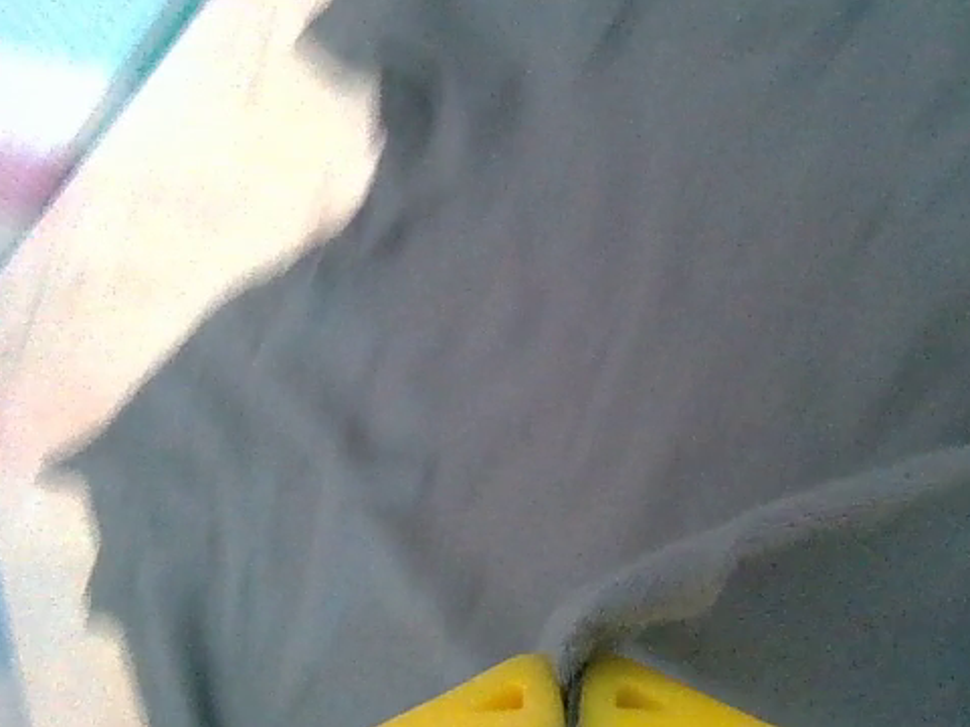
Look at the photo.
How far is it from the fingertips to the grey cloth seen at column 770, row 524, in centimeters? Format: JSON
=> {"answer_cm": 14.2}
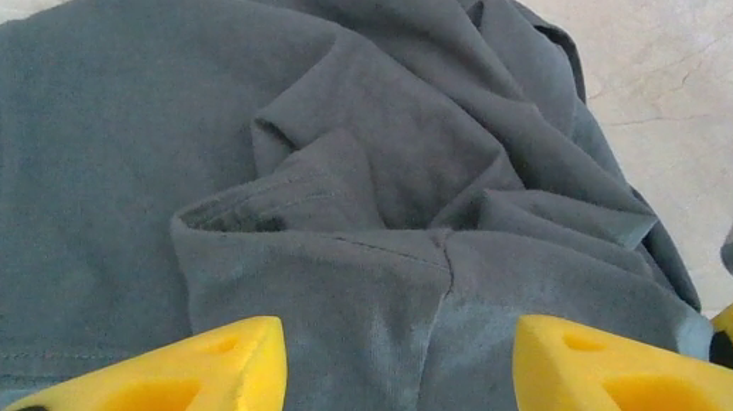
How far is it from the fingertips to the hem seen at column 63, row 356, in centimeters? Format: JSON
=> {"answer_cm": 14.1}
